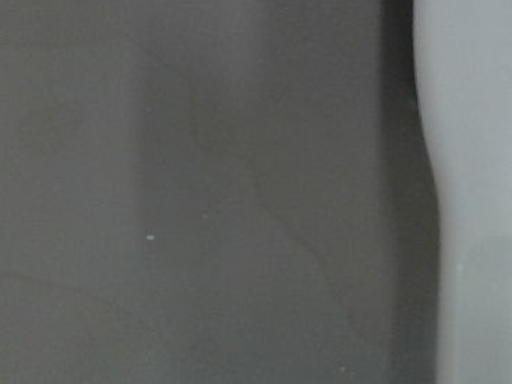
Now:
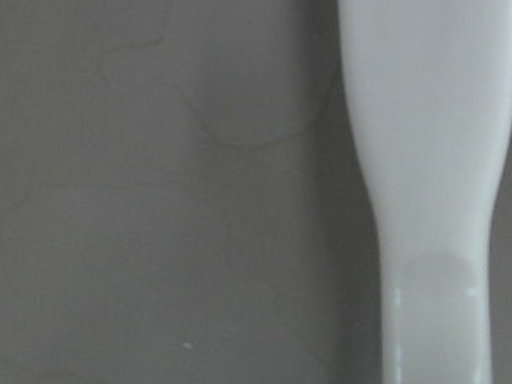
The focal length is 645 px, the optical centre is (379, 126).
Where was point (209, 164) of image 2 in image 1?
[164, 12]
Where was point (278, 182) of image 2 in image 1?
[251, 33]
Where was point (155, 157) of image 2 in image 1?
[96, 5]
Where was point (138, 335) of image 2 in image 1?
[94, 229]
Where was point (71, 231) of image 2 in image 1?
[1, 103]
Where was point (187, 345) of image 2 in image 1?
[153, 239]
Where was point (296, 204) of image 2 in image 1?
[276, 61]
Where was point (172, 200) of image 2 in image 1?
[121, 60]
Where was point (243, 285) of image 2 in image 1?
[216, 164]
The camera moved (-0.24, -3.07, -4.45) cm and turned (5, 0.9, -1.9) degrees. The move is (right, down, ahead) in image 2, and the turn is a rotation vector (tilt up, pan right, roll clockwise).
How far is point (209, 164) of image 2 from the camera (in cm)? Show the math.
Match in image 1: (164, 12)
Lens distortion: small
Without the rotation = (164, 12) rotated by (-5, -0.9, 1.9) degrees = (158, 62)
Disparity in y = 62 - 164 = -102 px
Pixels from centre = 62 - 126 = -64 px
Depth = (focal length * move down - pixels from centre * move ahead) / disparity = (645 * (-3.07) - (-64) * (-4.45)) / (-102) = (-1980.15 - 284.8) / (-102) = -2264.95 / (-102) = 22.2 cm
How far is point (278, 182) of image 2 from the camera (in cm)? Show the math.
Match in image 1: (251, 33)
Lens distortion: small
Without the rotation = (251, 33) rotated by (-5, -0.9, 1.9) degrees = (244, 85)
Disparity in y = 85 - 182 = -97 px
Pixels from centre = 85 - 126 = -41 px
Depth = (focal length * move down - pixels from centre * move ahead) / disparity = (645 * (-3.07) - (-41) * (-4.45)) / (-97) = (-1980.15 - 182.45) / (-97) = -2162.6 / (-97) = 22.3 cm
